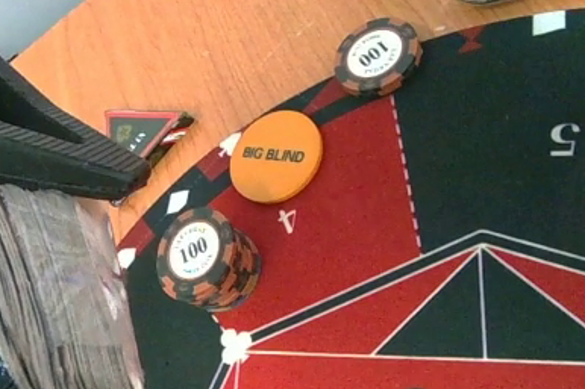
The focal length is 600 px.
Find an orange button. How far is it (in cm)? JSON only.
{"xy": [276, 156], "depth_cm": 28.6}
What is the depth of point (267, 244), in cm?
27.5
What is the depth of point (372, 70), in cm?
27.0
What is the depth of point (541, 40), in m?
0.238
